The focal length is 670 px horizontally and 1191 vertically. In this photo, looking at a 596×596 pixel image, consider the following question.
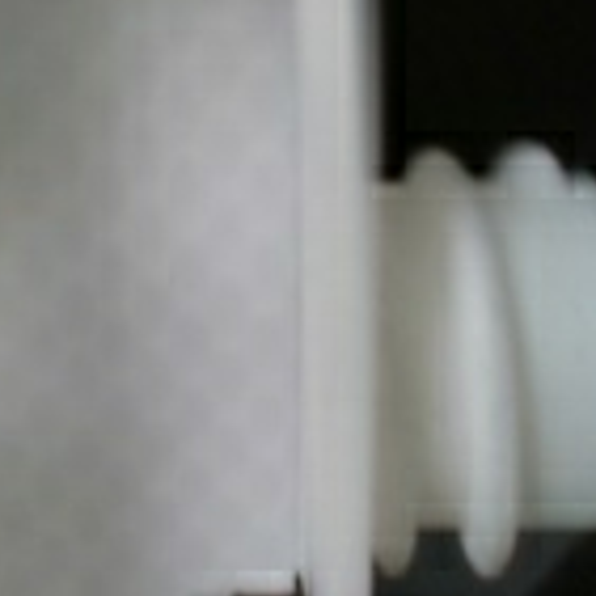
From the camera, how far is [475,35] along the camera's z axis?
9.4 centimetres

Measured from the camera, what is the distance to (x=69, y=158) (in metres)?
0.104

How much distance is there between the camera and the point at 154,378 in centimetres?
11.0

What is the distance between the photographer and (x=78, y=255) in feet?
0.349

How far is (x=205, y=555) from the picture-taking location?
116 millimetres

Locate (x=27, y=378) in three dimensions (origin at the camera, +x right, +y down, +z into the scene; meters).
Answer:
(-0.045, 0.008, 0.110)

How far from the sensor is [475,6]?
93mm

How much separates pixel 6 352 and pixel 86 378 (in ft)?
0.044

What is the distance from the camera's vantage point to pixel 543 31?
0.309 ft

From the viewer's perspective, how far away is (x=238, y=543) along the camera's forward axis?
115mm

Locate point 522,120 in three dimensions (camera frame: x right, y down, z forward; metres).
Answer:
(0.032, -0.014, 0.096)

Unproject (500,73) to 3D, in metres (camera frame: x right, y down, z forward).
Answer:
(0.029, -0.018, 0.095)

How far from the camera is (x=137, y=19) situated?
0.329 ft
